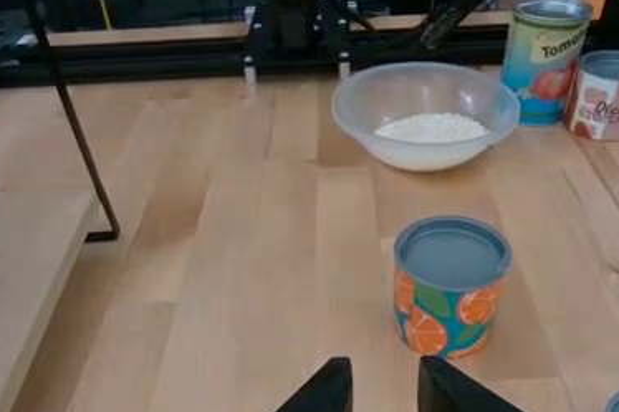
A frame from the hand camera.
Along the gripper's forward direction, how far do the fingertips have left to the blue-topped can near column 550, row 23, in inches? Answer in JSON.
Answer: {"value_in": 15.5}
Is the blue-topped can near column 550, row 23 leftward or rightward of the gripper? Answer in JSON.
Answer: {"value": "right"}
